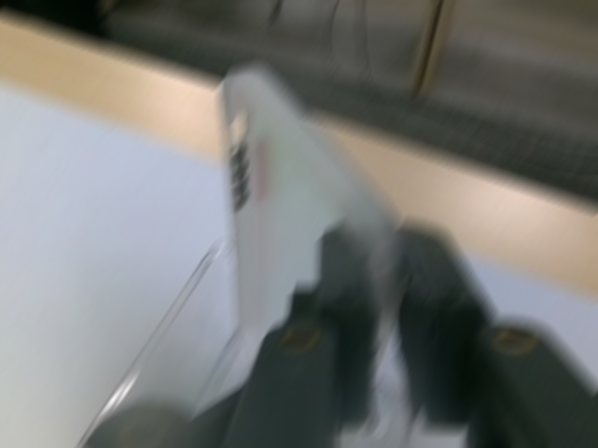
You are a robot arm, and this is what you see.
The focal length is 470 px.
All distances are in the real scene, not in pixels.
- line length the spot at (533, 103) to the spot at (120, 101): 58.8 in.
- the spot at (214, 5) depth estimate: 73.4 in.
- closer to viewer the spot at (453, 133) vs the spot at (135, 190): The spot at (135, 190).
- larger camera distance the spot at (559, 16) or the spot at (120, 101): The spot at (559, 16).
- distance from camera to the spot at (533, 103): 60.4 in.
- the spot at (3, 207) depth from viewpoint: 12.1 in.
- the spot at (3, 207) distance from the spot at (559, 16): 52.2 in.
